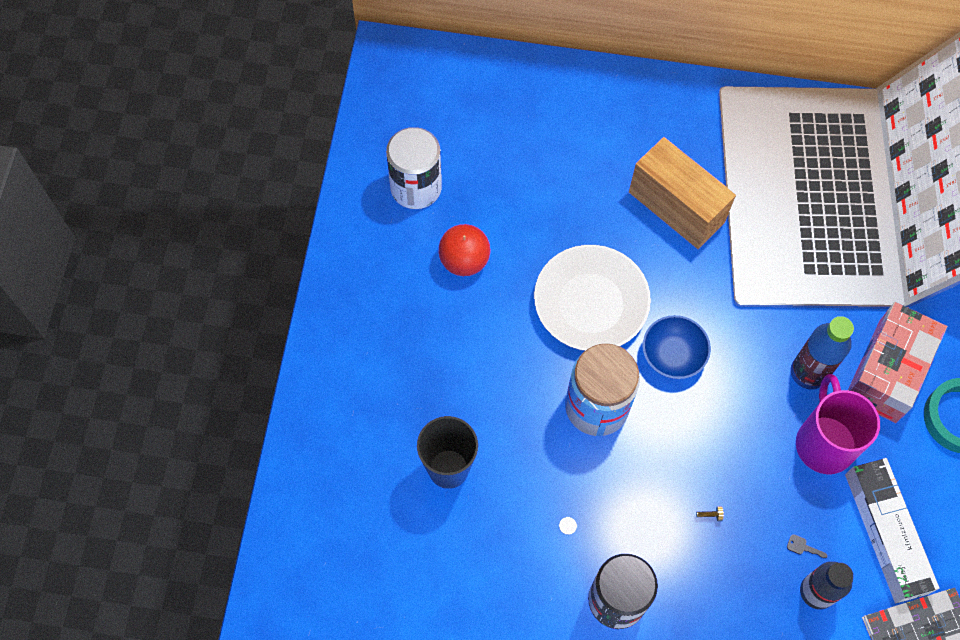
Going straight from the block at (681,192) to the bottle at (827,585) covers 56 cm.
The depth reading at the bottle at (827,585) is 151 cm.
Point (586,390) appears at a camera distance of 156 cm.
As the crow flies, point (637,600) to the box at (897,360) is 48 cm.
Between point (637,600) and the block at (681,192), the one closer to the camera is point (637,600).
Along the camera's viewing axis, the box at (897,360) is 165 cm out.
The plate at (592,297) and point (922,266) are 45 cm apart.
